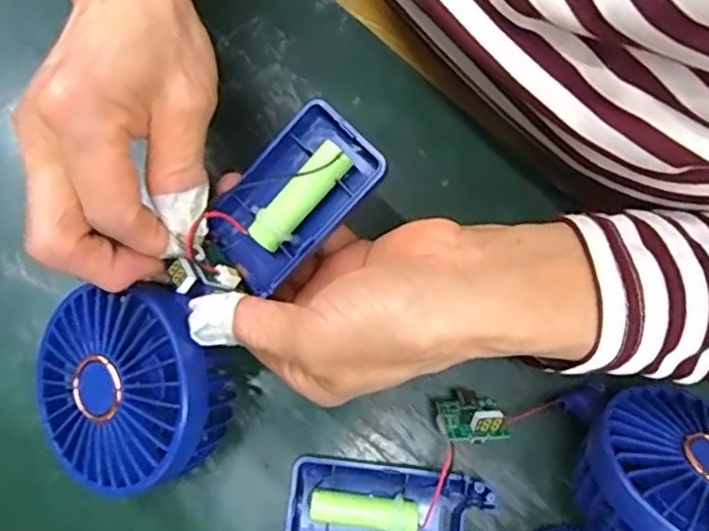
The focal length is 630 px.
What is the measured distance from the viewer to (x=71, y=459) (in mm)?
258

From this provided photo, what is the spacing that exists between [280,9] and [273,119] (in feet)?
0.213

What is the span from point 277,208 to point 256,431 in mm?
118

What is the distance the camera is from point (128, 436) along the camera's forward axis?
24.2 centimetres

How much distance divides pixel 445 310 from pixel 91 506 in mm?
201

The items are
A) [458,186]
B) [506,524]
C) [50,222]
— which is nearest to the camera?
[50,222]

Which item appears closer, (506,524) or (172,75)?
(172,75)

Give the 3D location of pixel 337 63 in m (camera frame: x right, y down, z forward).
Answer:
(-0.009, -0.109, 0.343)

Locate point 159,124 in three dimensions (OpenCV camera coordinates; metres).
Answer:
(-0.069, -0.050, 0.223)

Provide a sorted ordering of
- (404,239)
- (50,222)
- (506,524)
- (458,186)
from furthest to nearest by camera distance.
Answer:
1. (458,186)
2. (506,524)
3. (404,239)
4. (50,222)

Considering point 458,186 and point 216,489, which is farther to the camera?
point 458,186

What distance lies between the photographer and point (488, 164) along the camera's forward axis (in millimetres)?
333

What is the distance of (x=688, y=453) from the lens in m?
0.249

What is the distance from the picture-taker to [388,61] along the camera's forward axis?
34.8 centimetres

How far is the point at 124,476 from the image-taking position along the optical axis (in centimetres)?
24.5

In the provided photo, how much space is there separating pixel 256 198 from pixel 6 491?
0.184 meters

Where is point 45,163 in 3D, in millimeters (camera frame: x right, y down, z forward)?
(-105, -35, 213)

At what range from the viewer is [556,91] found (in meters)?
0.242

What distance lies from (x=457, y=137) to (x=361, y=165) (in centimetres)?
10.9

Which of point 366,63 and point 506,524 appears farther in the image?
point 366,63

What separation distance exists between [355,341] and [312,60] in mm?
195

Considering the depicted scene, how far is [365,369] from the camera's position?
0.212 m

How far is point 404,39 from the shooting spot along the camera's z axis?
344 millimetres
